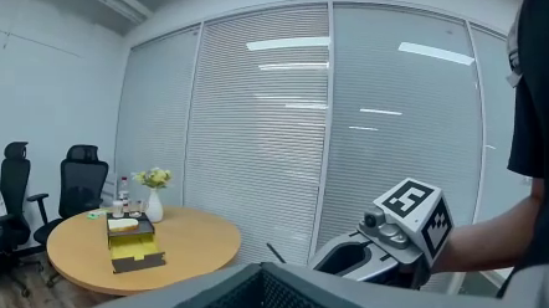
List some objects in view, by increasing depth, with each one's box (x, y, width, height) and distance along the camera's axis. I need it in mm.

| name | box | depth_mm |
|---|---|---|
| yellow and black box | [107, 214, 58, 59] | 680 |
| white flower vase | [145, 189, 19, 35] | 995 |
| yellow flower bouquet | [133, 168, 38, 21] | 1022 |
| plastic bottle | [118, 176, 11, 39] | 1099 |

